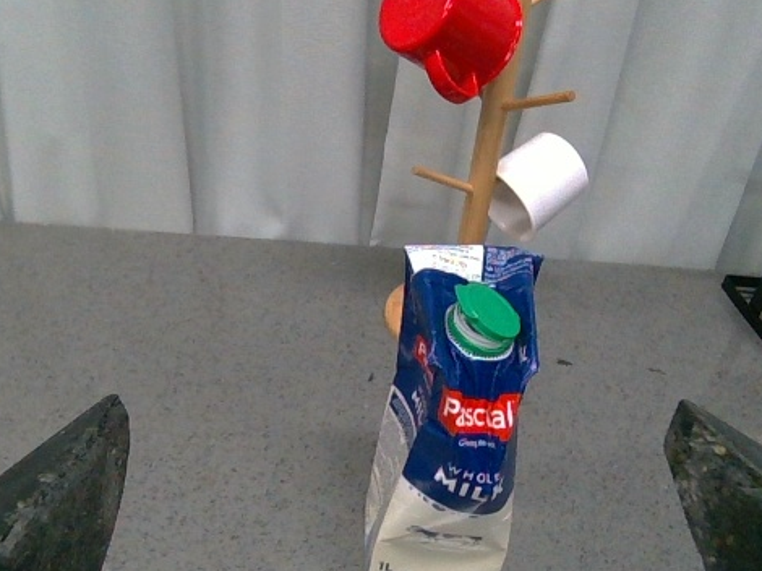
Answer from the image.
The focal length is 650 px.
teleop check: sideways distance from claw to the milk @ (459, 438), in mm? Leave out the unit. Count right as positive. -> 45
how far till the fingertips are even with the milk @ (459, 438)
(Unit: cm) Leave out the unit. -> 13.1
